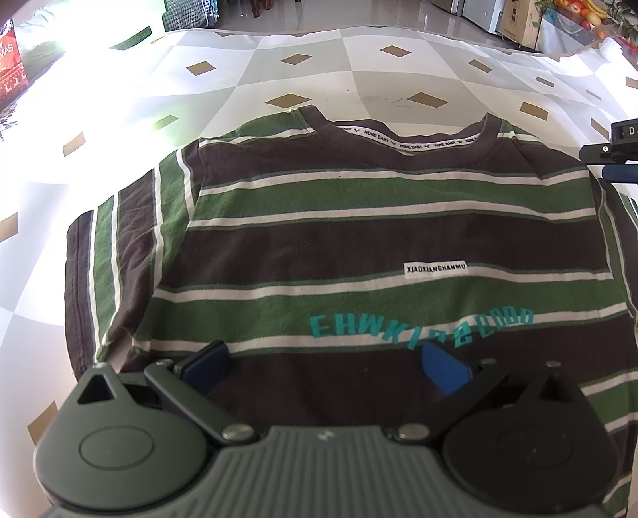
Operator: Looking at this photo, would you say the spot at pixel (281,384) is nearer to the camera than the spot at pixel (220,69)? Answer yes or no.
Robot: Yes.
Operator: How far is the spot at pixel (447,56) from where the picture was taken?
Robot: Around 38.0 centimetres.
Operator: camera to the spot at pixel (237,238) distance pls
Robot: About 17.2 centimetres.
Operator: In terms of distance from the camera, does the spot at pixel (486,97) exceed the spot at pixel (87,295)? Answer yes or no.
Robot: Yes.
